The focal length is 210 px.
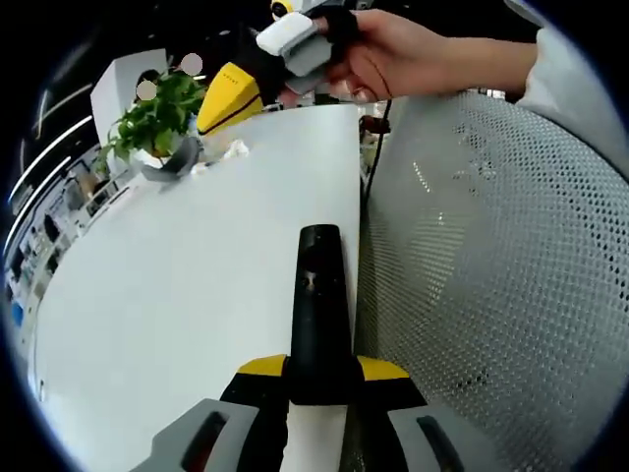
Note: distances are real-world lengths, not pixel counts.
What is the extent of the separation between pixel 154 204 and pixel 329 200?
392mm

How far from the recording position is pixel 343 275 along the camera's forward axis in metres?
0.14

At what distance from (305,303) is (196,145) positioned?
0.54 meters

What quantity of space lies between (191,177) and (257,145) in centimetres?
19.6

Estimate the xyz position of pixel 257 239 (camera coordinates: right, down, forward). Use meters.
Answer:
(-0.072, -0.015, 0.209)

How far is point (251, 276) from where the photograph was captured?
0.572ft

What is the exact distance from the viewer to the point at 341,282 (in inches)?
5.21

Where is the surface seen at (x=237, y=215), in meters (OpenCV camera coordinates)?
(-0.112, -0.049, 0.245)

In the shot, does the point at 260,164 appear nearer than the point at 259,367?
No

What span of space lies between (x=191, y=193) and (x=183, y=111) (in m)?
0.29

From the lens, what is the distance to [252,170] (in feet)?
1.14

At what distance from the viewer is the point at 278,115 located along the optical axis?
914mm

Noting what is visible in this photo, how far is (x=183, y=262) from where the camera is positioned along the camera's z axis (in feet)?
0.64

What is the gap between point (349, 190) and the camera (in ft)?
0.86

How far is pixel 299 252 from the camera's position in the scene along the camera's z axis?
150 millimetres

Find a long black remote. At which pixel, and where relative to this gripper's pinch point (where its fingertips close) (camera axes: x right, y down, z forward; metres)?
[319, 294], offset (-0.001, -0.026, -0.001)

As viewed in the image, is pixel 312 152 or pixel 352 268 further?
pixel 312 152

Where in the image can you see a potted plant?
(158, 118)

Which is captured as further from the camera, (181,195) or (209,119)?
(181,195)
